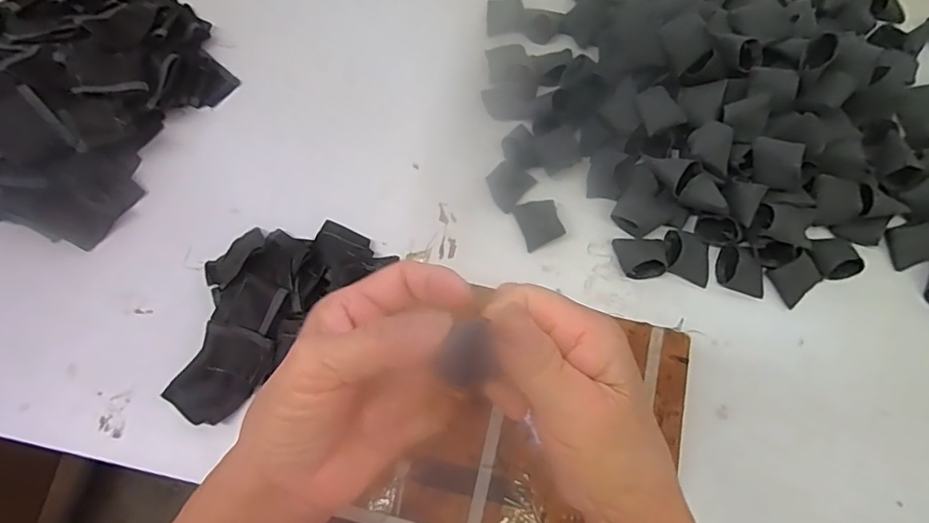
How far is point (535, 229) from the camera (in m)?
0.44
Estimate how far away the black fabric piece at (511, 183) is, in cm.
46.2
